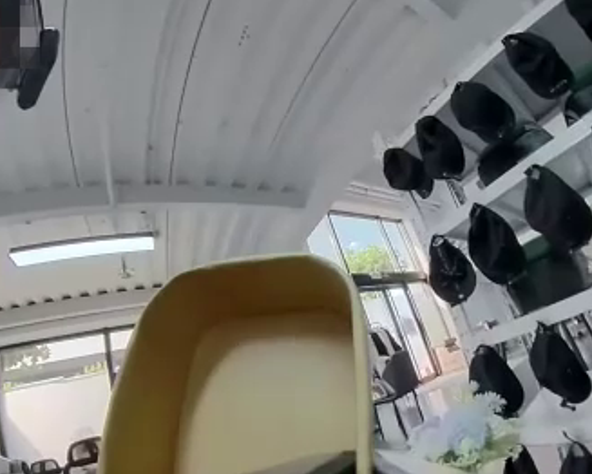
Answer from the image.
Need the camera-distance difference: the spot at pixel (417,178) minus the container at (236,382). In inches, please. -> The spot at pixel (417,178) is 32 inches farther back.
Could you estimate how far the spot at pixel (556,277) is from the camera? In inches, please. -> 25 inches or so.
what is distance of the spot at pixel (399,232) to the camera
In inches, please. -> Somewhere near 264 inches.
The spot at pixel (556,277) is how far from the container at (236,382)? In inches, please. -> Estimated: 39 inches.
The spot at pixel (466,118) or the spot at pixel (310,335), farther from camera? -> The spot at pixel (466,118) lies farther out.
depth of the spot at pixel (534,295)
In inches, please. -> About 27 inches.
